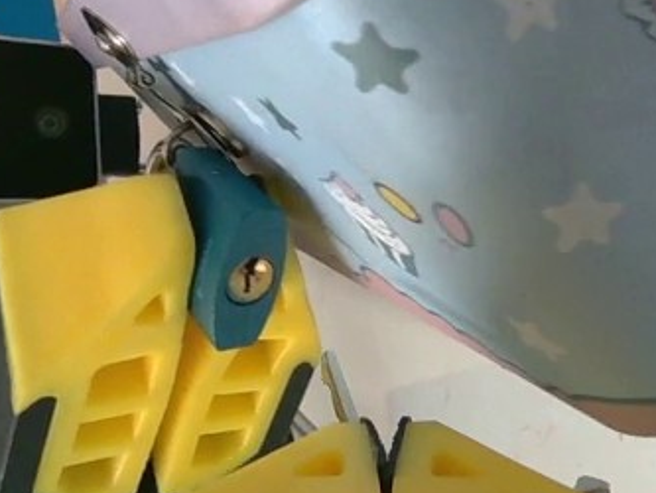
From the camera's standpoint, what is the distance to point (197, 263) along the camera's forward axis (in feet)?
0.404

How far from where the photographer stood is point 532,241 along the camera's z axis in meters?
0.076

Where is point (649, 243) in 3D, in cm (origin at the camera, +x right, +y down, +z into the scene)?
(3.1, 0.0, 7.4)

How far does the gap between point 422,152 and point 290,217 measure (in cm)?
5.6

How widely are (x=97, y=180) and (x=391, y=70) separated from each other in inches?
6.18

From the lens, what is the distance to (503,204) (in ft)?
0.244

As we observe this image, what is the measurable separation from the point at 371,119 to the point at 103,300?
0.206 feet

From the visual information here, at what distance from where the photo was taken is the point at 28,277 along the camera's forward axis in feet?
0.405

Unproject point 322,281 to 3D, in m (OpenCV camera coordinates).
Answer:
(-0.003, 0.023, 0.532)

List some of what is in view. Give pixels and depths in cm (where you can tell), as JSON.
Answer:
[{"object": "tin", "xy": [641, 111], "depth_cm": 6.9}, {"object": "padlock", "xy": [237, 277], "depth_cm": 12.2}, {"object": "key", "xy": [335, 391]}]

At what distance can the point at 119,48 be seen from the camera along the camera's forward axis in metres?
0.118

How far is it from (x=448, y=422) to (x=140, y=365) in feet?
0.902

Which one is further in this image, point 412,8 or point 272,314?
point 272,314

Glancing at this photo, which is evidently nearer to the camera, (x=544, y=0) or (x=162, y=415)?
(x=544, y=0)

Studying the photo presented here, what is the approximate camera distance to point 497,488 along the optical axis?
0.076 meters

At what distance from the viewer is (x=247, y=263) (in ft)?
0.399

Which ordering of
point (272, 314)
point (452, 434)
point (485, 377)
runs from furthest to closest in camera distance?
point (485, 377)
point (272, 314)
point (452, 434)

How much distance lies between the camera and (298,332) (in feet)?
0.458
